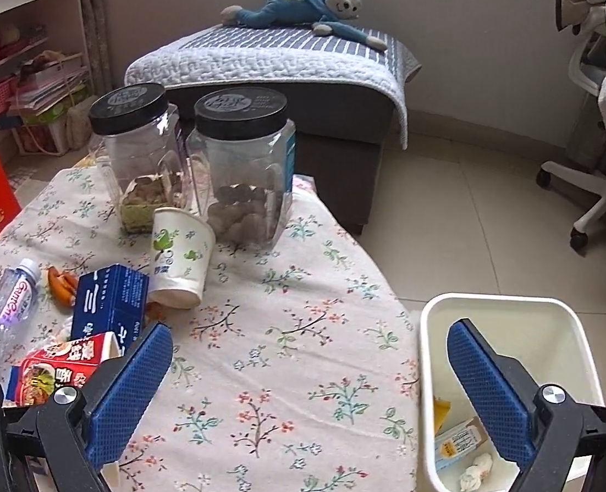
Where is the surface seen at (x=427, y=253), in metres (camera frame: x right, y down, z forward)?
(0.286, 0.018, 0.750)

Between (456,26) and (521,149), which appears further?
(521,149)

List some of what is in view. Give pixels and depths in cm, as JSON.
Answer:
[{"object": "grey-and-white quilted cover", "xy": [256, 61], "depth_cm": 54.3}, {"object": "dark ottoman", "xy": [334, 145], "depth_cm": 61.4}, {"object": "blue plush monkey", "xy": [306, 9], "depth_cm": 70.5}, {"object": "floor", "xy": [477, 223], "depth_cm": 83.0}]

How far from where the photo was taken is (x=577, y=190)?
0.985m

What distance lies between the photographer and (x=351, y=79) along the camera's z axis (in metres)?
0.500

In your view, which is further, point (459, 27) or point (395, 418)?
point (459, 27)

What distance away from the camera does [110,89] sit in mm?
1151

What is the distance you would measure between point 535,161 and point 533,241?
547 millimetres

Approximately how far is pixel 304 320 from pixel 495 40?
1138mm

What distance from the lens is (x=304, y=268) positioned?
1.214ft

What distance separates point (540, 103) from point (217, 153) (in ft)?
4.151

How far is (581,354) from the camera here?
283 millimetres

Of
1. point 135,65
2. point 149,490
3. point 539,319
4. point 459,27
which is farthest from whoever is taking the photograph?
point 459,27

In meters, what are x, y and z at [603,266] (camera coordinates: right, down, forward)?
(0.898, 0.076, 0.719)

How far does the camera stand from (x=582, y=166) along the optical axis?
99.0 centimetres

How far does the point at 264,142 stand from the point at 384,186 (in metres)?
0.680

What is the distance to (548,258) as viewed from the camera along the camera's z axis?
0.743m

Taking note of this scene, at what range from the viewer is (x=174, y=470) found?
21.5cm
